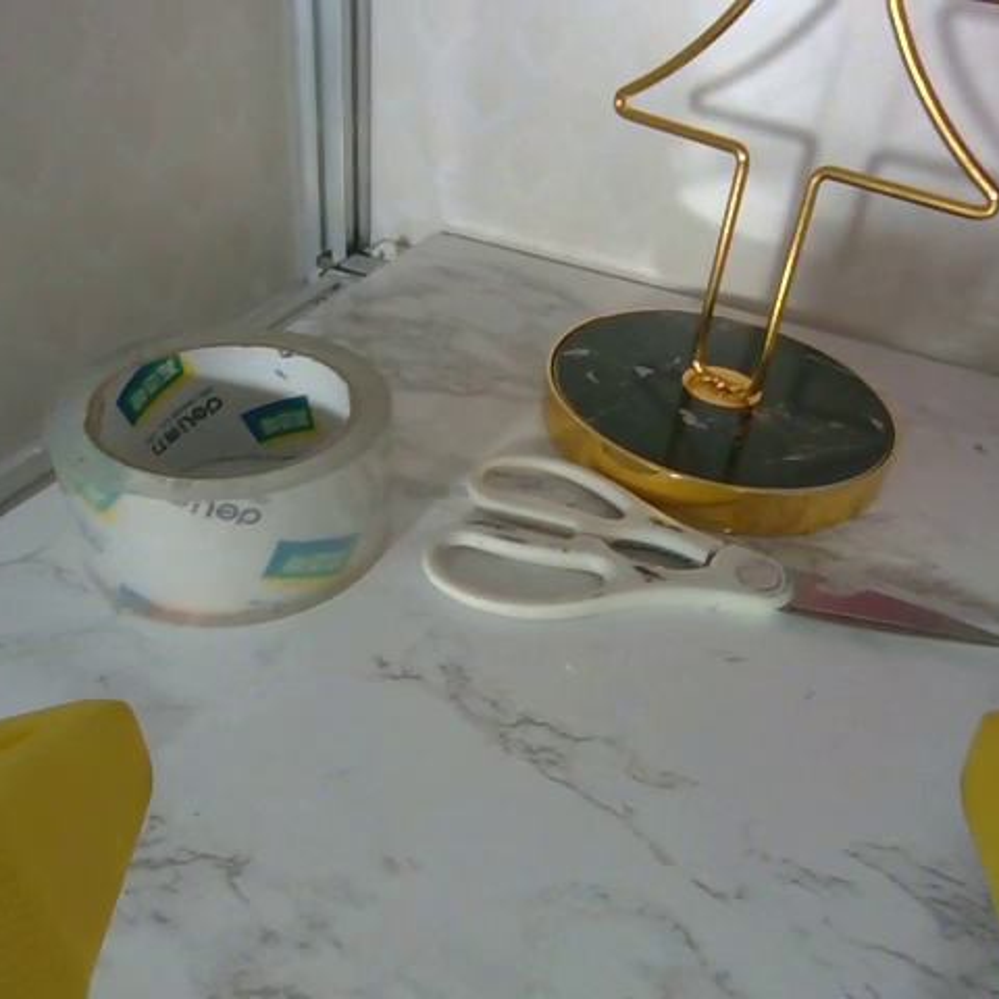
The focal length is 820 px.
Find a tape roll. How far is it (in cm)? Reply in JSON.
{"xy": [219, 458], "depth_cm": 30.2}
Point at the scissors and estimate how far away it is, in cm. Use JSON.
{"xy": [639, 556], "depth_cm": 28.7}
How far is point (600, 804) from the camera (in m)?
0.211
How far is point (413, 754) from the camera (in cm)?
21.6
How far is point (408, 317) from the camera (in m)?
0.417
